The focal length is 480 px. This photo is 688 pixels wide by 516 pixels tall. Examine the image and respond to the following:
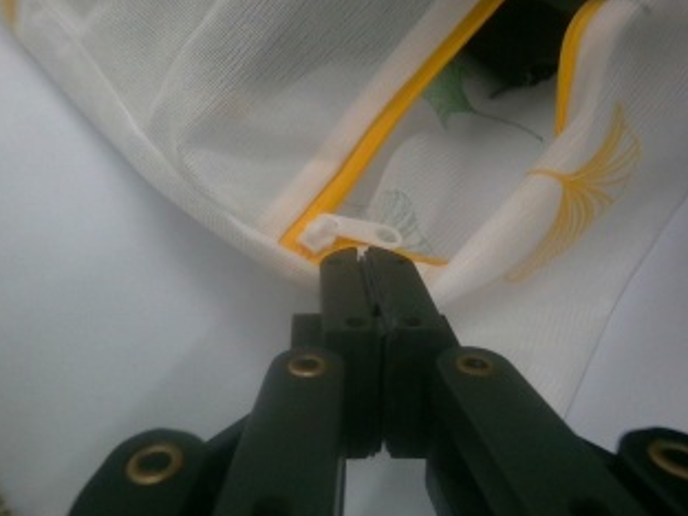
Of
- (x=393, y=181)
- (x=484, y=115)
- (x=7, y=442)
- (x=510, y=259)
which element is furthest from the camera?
(x=484, y=115)

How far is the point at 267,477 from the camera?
0.051 meters

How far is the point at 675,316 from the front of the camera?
15.4cm

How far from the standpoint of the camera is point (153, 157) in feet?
0.435

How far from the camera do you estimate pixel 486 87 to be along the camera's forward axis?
0.210m

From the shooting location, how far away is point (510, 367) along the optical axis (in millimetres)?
72

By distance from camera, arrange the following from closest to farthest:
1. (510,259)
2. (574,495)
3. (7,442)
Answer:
(574,495) < (7,442) < (510,259)

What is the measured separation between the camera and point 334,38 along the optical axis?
114mm

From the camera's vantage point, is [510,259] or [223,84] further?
[510,259]

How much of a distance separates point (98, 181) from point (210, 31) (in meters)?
0.081

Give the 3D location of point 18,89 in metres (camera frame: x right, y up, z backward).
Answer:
(-0.136, 0.070, -0.190)

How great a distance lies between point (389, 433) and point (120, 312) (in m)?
0.096

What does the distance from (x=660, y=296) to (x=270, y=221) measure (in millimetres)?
127

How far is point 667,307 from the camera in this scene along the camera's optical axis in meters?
0.155

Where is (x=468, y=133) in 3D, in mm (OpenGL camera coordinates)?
(49, 50, -194)

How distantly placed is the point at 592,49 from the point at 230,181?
0.112 meters

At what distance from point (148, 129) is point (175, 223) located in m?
0.033

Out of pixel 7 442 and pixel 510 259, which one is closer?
pixel 7 442

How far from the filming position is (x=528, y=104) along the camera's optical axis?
205mm

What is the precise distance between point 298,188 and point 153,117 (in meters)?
0.054

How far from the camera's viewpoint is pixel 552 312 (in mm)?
147

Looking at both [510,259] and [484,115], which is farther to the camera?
[484,115]

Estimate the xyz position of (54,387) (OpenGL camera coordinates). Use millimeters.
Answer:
(-78, -35, -124)
